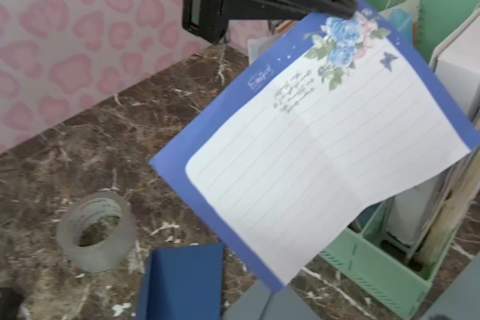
which way would the letter have to go, left or right, to be in the middle of the frame horizontally?
=> left
Which way in the image, up or down, should the robot move the letter to put it at the rack near (x=380, y=279)?
=> down
Is the letter too wide to fit between gripper fingers that open to 34 cm? Answer yes or no.
=> no
The letter is the goal; which way does the rack near (x=380, y=279) move relative to the camera: farther or closer?
=> closer
Should the rack near (x=380, y=279) be slid right or left to be centred horizontally, assuming the camera doesn't move?
=> left
